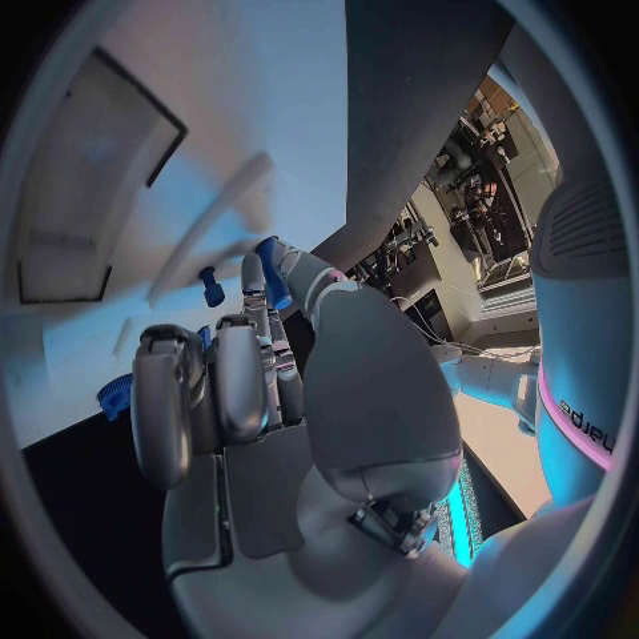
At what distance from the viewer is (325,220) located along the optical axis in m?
0.177

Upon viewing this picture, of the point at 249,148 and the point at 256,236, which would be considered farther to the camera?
the point at 256,236

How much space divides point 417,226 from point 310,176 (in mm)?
1458

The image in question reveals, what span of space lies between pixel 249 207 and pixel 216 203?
0.020m

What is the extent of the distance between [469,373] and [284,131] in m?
0.520

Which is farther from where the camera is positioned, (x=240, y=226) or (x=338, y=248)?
(x=338, y=248)

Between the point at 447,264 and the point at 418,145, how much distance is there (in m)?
3.175

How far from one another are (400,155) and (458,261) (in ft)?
10.931

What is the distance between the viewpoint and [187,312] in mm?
131

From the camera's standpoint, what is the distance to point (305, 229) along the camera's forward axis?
0.164 metres

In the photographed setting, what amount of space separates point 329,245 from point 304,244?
81 mm

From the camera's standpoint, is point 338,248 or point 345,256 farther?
point 345,256

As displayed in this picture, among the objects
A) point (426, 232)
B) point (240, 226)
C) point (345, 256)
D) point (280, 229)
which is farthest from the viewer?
point (426, 232)

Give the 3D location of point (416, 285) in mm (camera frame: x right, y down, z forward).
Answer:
(857, -226, 1364)

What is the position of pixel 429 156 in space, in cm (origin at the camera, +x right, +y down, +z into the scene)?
(15.3, -17.4, 17.3)

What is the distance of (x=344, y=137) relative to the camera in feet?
0.292

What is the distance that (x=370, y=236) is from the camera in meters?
0.384

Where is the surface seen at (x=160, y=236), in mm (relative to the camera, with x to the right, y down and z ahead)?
(-74, -32, 64)

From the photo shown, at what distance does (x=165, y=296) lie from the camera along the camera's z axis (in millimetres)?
96

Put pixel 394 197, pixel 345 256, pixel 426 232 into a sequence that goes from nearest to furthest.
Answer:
pixel 394 197
pixel 345 256
pixel 426 232

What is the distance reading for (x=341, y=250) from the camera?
1.096ft

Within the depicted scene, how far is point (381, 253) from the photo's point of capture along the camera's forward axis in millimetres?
726

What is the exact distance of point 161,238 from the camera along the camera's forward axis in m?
0.066
